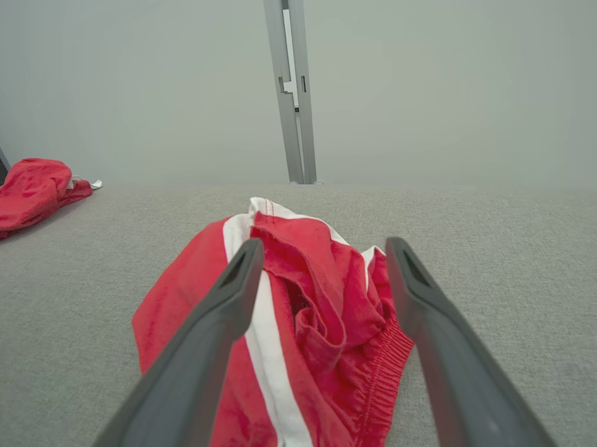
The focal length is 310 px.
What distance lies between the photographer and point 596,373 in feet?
0.614

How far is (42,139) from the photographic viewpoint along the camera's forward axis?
962mm

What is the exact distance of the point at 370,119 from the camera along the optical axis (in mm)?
716

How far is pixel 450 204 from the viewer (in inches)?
15.43

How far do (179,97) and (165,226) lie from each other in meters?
0.528

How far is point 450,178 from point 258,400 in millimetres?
746

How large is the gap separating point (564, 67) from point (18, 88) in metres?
1.387

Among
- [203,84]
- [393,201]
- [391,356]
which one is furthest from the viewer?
[203,84]

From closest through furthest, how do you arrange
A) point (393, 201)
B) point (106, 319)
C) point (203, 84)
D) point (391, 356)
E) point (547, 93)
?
point (391, 356), point (106, 319), point (393, 201), point (547, 93), point (203, 84)

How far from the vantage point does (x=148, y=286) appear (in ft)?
1.010

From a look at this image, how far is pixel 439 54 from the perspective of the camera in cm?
61.8

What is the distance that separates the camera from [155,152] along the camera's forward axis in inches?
35.26

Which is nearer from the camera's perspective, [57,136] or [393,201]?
[393,201]

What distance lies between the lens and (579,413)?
0.170 meters

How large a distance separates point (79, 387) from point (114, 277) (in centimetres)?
12.1

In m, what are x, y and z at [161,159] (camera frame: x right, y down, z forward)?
(-0.397, -0.184, 0.905)

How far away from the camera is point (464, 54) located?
0.607 meters

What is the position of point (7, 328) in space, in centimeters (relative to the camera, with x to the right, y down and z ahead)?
(-27.2, 9.8, 28.8)

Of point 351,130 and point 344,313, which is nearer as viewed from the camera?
point 344,313

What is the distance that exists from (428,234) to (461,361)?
0.292 m

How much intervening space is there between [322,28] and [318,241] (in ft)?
2.031

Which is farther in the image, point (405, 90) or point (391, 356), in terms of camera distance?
point (405, 90)

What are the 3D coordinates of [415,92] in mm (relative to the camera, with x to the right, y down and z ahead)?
(258, -289, 665)
